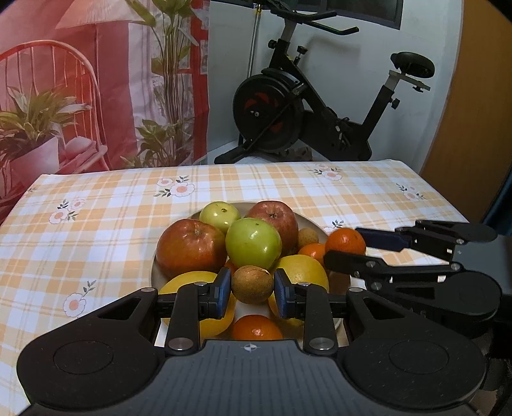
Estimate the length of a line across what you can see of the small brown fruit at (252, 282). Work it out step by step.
Actual size ≈ 2.4 cm
Edge pixels: (252, 265), (252, 304)
Size in pixels = 304 - 265 = 39 px
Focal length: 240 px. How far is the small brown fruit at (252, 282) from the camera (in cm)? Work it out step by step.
Depth = focal length × actual size / size in pixels = 240 × 2.4 / 39 = 14.8 cm
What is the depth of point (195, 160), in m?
1.018
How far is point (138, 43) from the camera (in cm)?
49.6
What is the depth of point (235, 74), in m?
1.349
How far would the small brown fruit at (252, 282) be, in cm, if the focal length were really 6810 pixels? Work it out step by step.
Depth = focal length × actual size / size in pixels = 6810 × 2.4 / 39 = 419.1 cm
